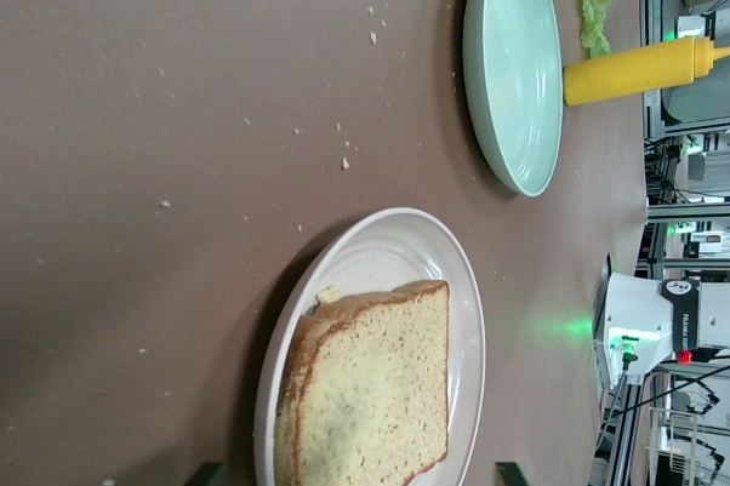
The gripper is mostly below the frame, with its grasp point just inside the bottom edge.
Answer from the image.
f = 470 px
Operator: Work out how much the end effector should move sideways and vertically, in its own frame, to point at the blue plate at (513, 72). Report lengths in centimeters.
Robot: right by 11.7 cm; up by 23.8 cm
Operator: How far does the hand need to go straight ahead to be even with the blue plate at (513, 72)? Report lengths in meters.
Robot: 0.271 m
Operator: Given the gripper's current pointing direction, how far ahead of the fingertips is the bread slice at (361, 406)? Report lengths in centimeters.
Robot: 5.7 cm
